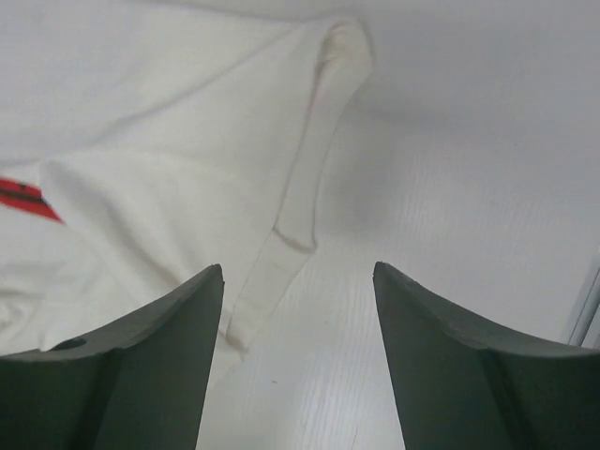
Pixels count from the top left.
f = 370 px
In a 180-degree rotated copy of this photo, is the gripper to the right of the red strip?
No.
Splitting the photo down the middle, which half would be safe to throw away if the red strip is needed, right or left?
Right.
